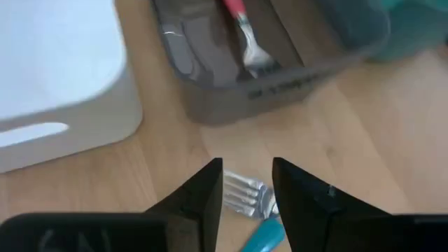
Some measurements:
[request] In the tool frame, what's the up/down move from the current aim to the fork at 249,197? In cm, please.
[reply] 5.5 centimeters down
[request] What depth would a depth sensor at the camera report for the dark bin at 361,35? In cm, please.
[reply] 20.8 centimeters
[request] Sideways distance, fingertips to the fork at 249,197? In cm, please.
[reply] 0.8 centimeters to the right
[request] In the image seen by the wrist camera, must the arm shift upward or downward to aim at the dark bin at 361,35?
[reply] up
[request] Operator question: is the dark bin at 361,35 on the right of the gripper?
[reply] yes
